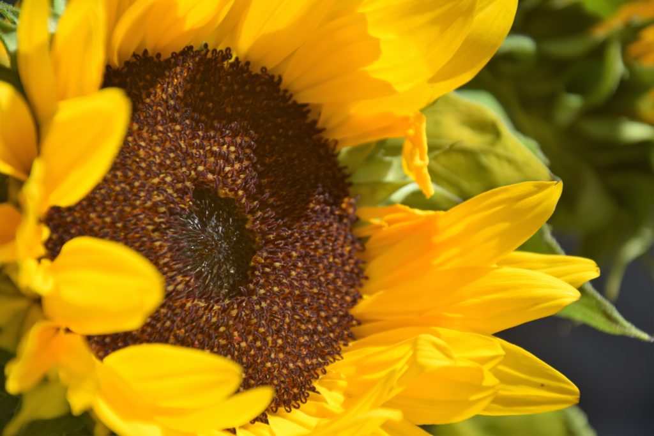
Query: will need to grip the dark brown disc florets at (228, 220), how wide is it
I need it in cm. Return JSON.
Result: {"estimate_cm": 9.2}
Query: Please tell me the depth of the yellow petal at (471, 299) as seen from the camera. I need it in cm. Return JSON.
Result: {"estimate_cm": 32.6}
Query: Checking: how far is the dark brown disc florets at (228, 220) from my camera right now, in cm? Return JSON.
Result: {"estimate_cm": 31.9}
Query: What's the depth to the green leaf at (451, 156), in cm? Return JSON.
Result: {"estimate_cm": 36.1}
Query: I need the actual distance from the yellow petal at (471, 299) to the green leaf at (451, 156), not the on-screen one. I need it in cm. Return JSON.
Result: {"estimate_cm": 5.1}
